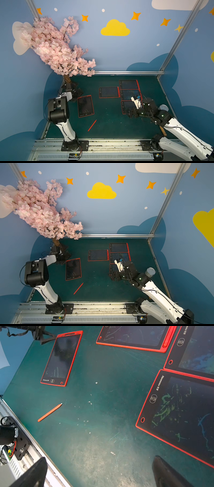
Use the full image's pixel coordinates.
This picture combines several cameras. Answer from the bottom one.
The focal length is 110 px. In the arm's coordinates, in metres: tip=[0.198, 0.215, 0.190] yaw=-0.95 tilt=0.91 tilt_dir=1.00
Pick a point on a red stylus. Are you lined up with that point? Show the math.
Red stylus: pixel (49, 412)
Going straight down, the gripper lands at: (133, 454)
Error right in the picture ≈ -0.279 m
Error up in the picture ≈ 0.120 m
Picture right, in the arm's axes = (cos(yaw), sin(yaw)) = (cos(-0.95), sin(-0.95)) = (0.582, -0.813)
Picture up, in the arm's axes = (-sin(yaw), cos(yaw)) = (0.813, 0.582)
Move = error right × picture right + error up × picture up = -0.279 × (0.582, -0.813) + 0.120 × (0.813, 0.582) = (-0.065, 0.297) m
Goal = tip + move = (0.198, 0.215) + (-0.065, 0.297) = (0.133, 0.512) m
Distance to move = √((-0.065)² + 0.297²) = 0.304 m
Lined up (within 0.02 m)? 0.304 ≥ 0.02, so no
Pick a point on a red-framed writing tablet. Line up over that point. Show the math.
Red-framed writing tablet: pixel (61, 358)
Going straight down, the gripper lands at: (133, 454)
Error right in the picture ≈ -0.251 m
Error up in the picture ≈ 0.327 m
Picture right, in the arm's axes = (cos(yaw), sin(yaw)) = (cos(-0.95), sin(-0.95)) = (0.582, -0.813)
Picture up, in the arm's axes = (-sin(yaw), cos(yaw)) = (0.813, 0.582)
Move = error right × picture right + error up × picture up = -0.251 × (0.582, -0.813) + 0.327 × (0.813, 0.582) = (0.120, 0.394) m
Goal = tip + move = (0.198, 0.215) + (0.120, 0.394) = (0.318, 0.609) m
Distance to move = √(0.120² + 0.394²) = 0.412 m
Lined up before the move (within 0.02 m)? 0.412 ≥ 0.02, so no
